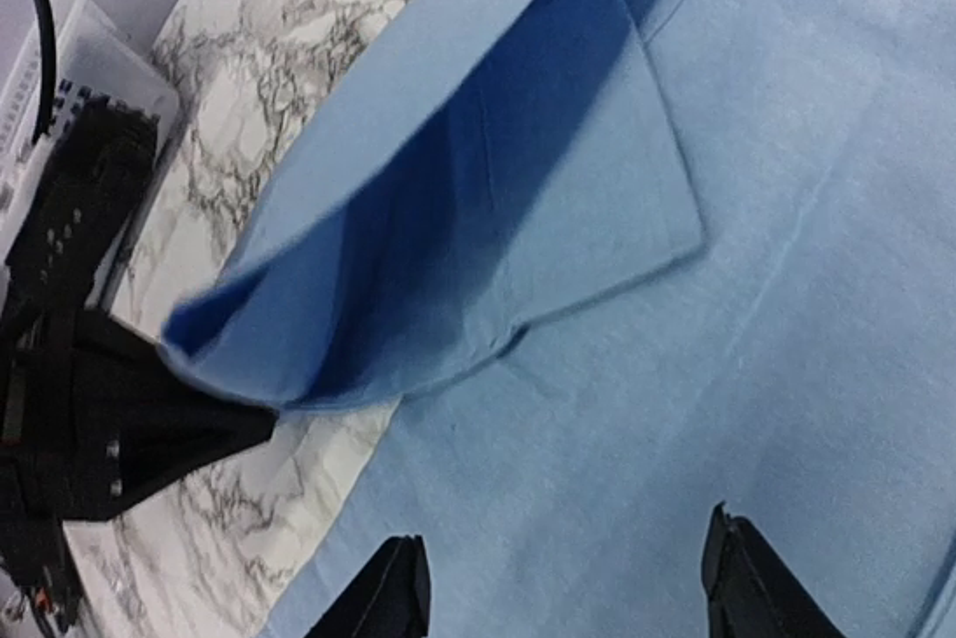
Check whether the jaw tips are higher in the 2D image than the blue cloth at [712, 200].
nope
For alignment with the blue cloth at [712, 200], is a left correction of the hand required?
nope
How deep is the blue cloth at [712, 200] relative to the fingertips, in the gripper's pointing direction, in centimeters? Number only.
9.6
